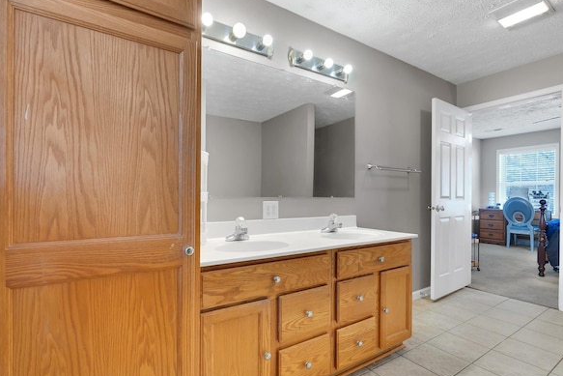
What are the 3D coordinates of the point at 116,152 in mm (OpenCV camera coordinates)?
(-562, -121, 929)

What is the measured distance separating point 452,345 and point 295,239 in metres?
1.42

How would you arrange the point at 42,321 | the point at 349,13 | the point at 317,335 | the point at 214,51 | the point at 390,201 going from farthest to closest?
the point at 390,201
the point at 349,13
the point at 214,51
the point at 317,335
the point at 42,321

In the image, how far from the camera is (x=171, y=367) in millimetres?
1018

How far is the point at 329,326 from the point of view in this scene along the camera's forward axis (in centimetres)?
149

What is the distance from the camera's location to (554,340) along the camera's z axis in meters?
2.10

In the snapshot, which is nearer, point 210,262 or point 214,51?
point 210,262

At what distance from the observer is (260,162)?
1.87m

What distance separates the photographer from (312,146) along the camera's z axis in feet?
6.95

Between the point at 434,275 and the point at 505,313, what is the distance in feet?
2.04

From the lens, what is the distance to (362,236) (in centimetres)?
205

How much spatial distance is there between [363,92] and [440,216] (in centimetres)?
149

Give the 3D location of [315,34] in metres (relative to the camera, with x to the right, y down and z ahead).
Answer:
(0.26, -1.20, 2.22)

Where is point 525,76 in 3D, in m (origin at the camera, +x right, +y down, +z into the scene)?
(2.50, -1.14, 2.99)

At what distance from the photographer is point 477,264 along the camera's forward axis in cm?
407

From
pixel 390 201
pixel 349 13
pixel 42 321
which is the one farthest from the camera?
pixel 390 201

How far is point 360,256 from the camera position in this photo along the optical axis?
1.63 meters

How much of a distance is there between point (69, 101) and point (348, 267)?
1.45 meters

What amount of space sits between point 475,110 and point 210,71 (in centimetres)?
318

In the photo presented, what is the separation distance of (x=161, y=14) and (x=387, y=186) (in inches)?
91.1

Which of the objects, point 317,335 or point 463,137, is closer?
point 317,335

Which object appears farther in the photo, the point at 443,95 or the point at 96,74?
the point at 443,95

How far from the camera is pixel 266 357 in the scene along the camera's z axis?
4.08 feet
